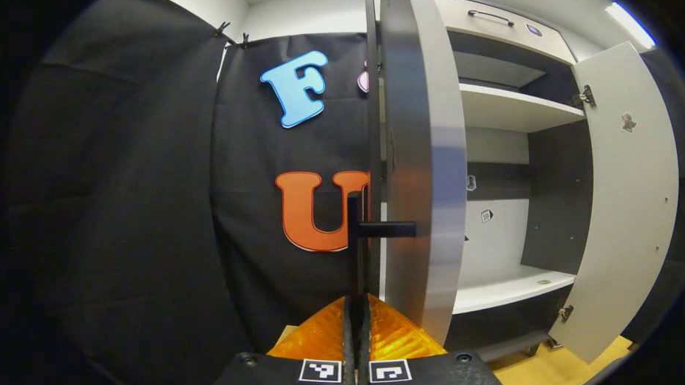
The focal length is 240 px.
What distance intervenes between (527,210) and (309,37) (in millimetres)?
1103

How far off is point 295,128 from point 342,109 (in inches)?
7.40

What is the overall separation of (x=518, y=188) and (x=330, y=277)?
0.72m

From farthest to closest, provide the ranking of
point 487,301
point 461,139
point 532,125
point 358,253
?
point 532,125
point 487,301
point 358,253
point 461,139

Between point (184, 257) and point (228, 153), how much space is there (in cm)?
45.1

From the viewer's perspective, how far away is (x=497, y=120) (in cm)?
45.3

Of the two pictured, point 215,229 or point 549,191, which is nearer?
point 549,191

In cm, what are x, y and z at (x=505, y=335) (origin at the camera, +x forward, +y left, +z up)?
(41.7, -43.9, -44.9)

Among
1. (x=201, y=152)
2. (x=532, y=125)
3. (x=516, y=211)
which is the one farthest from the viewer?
(x=201, y=152)

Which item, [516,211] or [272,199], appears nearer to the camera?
[516,211]

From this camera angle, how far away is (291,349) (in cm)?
7.8

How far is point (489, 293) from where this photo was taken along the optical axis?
39.0 cm

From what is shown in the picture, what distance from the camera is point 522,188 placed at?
54.2 cm

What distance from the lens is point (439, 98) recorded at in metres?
0.09

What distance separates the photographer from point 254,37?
813mm

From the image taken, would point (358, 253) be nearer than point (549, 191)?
Yes

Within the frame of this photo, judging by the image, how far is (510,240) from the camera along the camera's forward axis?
558 millimetres

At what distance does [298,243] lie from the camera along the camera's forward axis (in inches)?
32.02

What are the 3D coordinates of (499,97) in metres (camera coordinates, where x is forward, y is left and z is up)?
(0.319, -0.274, 0.194)

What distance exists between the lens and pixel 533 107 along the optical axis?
0.32m

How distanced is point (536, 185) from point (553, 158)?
0.11m

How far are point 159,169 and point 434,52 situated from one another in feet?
2.57

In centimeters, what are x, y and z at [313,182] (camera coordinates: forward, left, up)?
(80.9, 10.0, 4.0)
